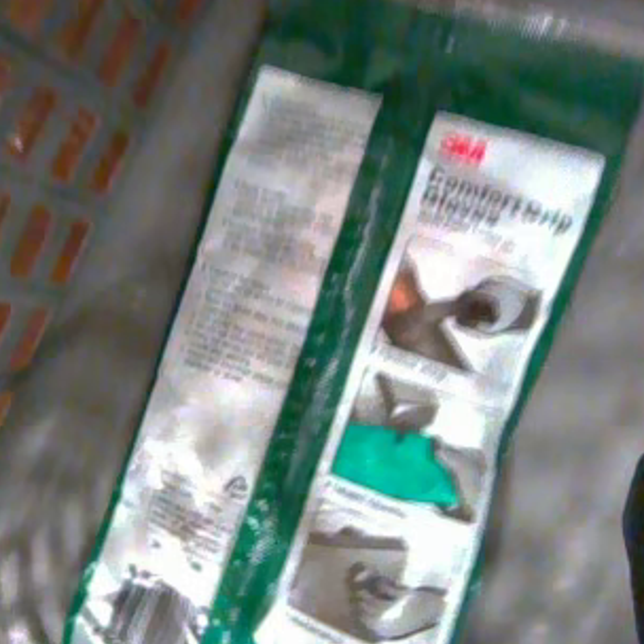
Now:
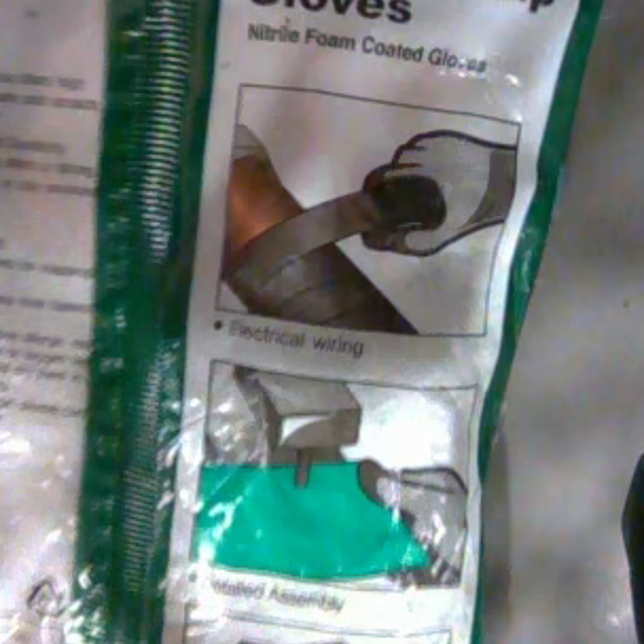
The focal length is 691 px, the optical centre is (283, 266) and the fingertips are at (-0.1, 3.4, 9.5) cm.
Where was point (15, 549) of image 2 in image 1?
[228, 455]
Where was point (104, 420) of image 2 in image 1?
[297, 392]
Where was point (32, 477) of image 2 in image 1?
[249, 416]
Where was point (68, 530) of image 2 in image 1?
[261, 450]
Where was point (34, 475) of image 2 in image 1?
[250, 415]
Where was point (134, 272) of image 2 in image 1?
[334, 315]
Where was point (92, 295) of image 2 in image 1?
[309, 323]
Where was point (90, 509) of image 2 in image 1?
[276, 439]
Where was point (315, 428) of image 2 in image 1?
[412, 412]
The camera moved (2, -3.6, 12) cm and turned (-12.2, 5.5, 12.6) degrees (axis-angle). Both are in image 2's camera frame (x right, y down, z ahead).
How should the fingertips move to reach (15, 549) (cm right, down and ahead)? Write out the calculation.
Same point in image 1: (228, 455)
Lens distortion: small
Corrected for the turn = (228, 455) rotated by (12.2, -5.5, -12.6) degrees = (190, 320)
Disparity in y = 320 - 549 = -229 px
Pixels from centre = 320 - 266 = 54 px
Depth = (focal length * move down - pixels from centre * move ahead) / disparity = (691 * (-3.6) - 54 * 12) / (-229) = (-2487.6 - 648) / (-229) = -3135.6 / (-229) = 13.7 cm
Right of the camera = (x - centre x) * depth / focal length = (15 - 283) * 13.7 / 691 = -5.3 cm
Down from the camera = (y - centre y) * depth / focal length = (549 - 266) * 13.7 / 691 = 5.6 cm
From the fingertips = (right, down, depth) - fingertips = (-5.3, 5.6, 13.7) - (-0.1, 3.4, 9.5) = (-5.2, 2.2, 4.2) cm
Between the fingers? no
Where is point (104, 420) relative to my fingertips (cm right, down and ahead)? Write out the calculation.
Same point in image 1: (297, 392)
Lens distortion: small
Corrected for the turn = (297, 392) rotated by (12.2, -5.5, -12.6) degrees = (242, 246)
Disparity in y = 246 - 420 = -174 px
Pixels from centre = 246 - 266 = -20 px
Depth = (focal length * move down - pixels from centre * move ahead) / disparity = (691 * (-3.6) - (-20) * 12) / (-174) = (-2487.6 - (-240)) / (-174) = -2247.6 / (-174) = 12.9 cm
Right of the camera = (x - centre x) * depth / focal length = (104 - 283) * 12.9 / 691 = -3.3 cm
Down from the camera = (y - centre y) * depth / focal length = (420 - 266) * 12.9 / 691 = 2.9 cm
From the fingertips = (right, down, depth) - fingertips = (-3.3, 2.9, 12.9) - (-0.1, 3.4, 9.5) = (-3.2, -0.5, 3.4) cm
Between the fingers? no
